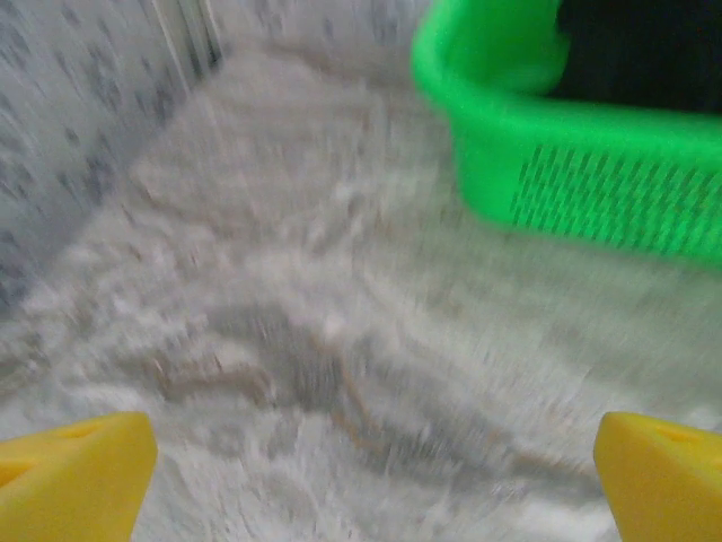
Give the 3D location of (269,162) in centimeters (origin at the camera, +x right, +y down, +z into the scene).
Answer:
(-7.2, -8.1, 32.5)

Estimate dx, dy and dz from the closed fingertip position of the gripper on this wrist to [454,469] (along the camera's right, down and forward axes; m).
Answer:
(0.036, 0.050, 0.096)

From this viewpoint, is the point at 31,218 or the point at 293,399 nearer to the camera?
the point at 293,399

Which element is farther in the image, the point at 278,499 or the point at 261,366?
the point at 261,366

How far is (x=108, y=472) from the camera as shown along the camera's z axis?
3.13 inches

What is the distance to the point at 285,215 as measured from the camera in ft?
0.950

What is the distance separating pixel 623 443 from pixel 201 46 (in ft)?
1.658

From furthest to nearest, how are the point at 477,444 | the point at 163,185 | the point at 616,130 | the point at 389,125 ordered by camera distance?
the point at 389,125 > the point at 163,185 > the point at 477,444 > the point at 616,130

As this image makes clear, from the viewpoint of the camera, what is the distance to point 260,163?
0.325m

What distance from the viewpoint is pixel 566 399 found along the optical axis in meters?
0.206

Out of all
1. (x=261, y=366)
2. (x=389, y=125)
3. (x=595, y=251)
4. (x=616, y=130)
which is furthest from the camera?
(x=389, y=125)

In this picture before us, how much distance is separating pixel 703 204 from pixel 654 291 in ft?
0.183

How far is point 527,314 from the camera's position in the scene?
23.6 cm

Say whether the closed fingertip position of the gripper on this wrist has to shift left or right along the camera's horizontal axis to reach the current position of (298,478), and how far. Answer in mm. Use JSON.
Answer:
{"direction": "left", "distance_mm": 31}

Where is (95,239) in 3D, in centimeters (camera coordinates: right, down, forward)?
(-17.4, -2.0, 28.2)

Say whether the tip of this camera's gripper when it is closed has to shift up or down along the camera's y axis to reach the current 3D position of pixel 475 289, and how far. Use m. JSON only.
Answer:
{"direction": "up", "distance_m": 0.025}

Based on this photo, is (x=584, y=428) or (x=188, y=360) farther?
(x=188, y=360)

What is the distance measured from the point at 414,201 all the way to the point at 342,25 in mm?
240

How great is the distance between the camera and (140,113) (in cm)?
40.8

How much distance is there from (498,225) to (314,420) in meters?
0.160

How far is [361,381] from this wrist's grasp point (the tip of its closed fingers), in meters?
0.124

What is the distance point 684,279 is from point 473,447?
0.159m

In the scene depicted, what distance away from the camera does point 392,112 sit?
36.0 cm

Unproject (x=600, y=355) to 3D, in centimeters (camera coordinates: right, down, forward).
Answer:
(11.7, 4.2, 21.9)

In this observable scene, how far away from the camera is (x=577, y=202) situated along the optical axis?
23.2 centimetres

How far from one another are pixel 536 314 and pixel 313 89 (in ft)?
0.897

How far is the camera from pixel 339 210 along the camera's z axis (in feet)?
0.954
